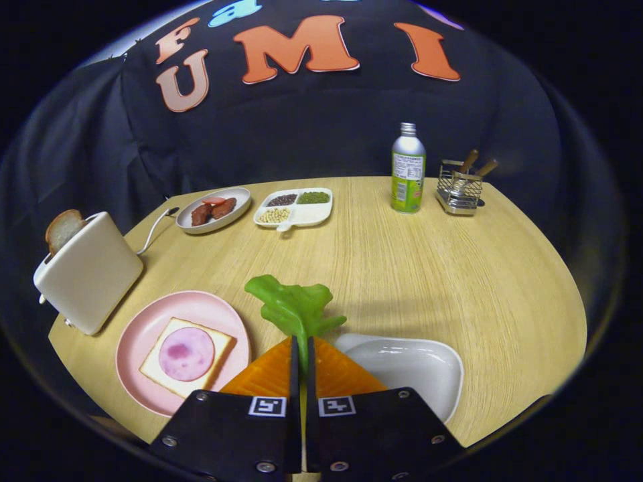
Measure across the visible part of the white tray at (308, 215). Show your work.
Actual span ≈ 16.2 cm
Edge pixels: (254, 214), (331, 204)
Span in pixels = √((331 - 254)² + (214 - 204)²) = 78 px
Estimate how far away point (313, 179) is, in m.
0.59
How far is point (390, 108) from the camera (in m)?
0.46
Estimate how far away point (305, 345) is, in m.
0.13
